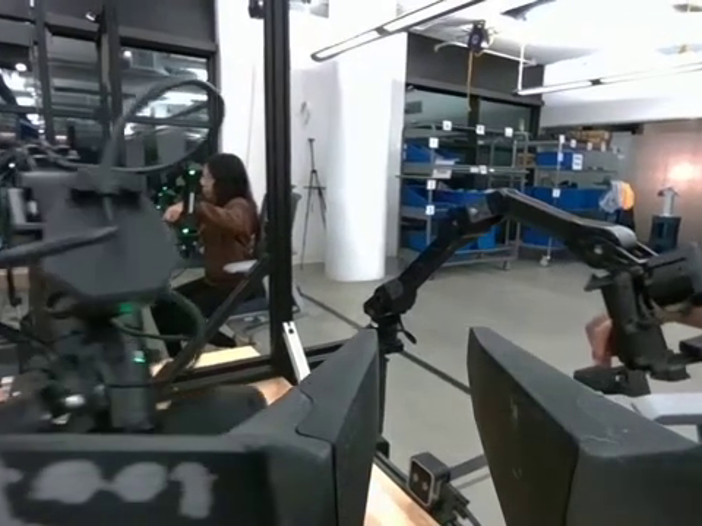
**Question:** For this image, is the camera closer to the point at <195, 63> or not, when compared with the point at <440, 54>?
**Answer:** yes

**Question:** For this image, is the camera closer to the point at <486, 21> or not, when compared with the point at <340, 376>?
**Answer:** no

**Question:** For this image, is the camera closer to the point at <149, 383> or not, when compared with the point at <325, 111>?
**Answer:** yes

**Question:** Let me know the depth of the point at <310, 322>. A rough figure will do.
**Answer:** 3.9 meters

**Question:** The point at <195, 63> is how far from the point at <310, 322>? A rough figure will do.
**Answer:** 2.9 meters

